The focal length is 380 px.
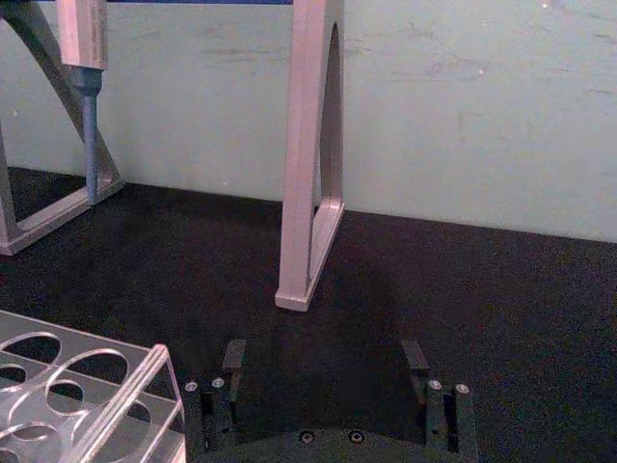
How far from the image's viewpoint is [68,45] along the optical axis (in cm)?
24.5

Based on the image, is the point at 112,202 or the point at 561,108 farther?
the point at 112,202

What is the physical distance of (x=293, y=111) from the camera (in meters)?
0.25

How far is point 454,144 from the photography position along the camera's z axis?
1.220 feet

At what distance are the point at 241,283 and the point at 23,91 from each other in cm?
40.1

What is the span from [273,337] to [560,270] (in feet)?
0.85

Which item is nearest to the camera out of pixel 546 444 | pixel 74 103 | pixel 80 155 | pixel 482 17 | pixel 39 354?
pixel 546 444

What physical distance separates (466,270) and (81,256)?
0.35 metres

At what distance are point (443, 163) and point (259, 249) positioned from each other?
0.20m

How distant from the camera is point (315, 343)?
25.9 cm

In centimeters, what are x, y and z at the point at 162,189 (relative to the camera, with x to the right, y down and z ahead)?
(-17.9, -5.3, 47.1)

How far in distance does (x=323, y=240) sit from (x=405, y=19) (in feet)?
0.68

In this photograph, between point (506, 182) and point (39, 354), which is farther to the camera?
point (506, 182)

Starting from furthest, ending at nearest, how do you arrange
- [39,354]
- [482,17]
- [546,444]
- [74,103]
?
1. [74,103]
2. [482,17]
3. [39,354]
4. [546,444]

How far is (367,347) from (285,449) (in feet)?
0.55

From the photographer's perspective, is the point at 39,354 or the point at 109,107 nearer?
the point at 39,354

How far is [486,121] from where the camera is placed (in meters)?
0.35

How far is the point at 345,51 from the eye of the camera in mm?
356

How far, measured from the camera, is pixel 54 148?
1.644 ft

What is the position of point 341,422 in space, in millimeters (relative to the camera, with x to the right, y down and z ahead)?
(20, 107, 211)

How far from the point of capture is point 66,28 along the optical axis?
0.795 feet

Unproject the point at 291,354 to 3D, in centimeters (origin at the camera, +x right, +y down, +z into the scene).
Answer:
(-1.0, 8.1, 25.1)

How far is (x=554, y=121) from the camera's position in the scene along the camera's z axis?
341 mm
